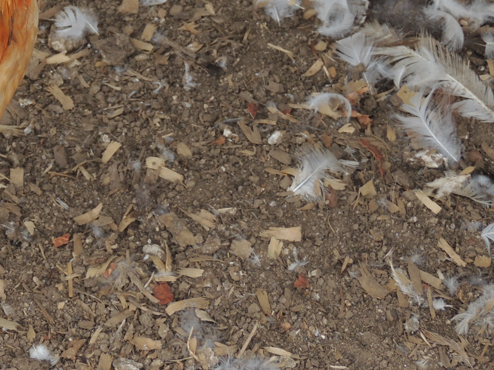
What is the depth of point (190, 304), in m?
1.97
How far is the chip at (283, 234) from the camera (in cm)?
204.5
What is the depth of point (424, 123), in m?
2.15
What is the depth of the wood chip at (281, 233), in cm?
204.5
